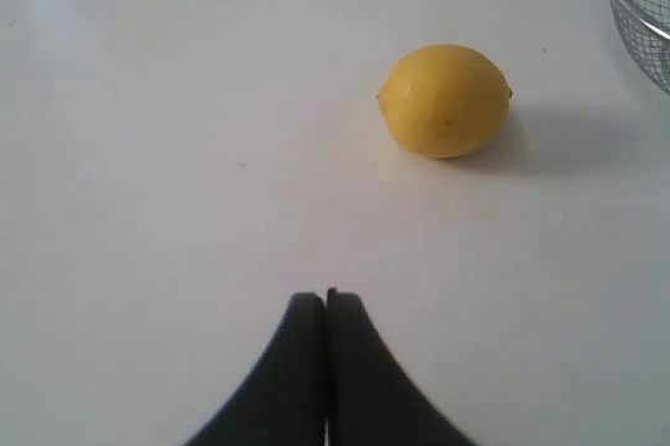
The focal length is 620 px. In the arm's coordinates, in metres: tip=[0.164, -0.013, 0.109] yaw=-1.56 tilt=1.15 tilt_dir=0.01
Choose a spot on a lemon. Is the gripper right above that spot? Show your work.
Lemon: at (444, 101)
Where the gripper would land: below the image
Error right in the image ~ 0.056 m
Error up in the image ~ 0.159 m
Image right, in the arm's axes = (cos(yaw), sin(yaw)) = (cos(-1.56), sin(-1.56)) = (0.011, -1.000)
Image up, in the arm's axes = (-sin(yaw), cos(yaw)) = (1.000, 0.011)
Move = error right * image right + error up * image up = 0.056 * (0.011, -1.000) + 0.159 * (1.000, 0.011) = (0.160, -0.054) m
Target = tip + move = (0.164, -0.013) + (0.160, -0.054) = (0.324, -0.067) m
Distance to move = sqrt(0.160**2 + (-0.054)**2) = 0.169 m
Lined up (within 0.02 m)? 0.169 >= 0.02, so no
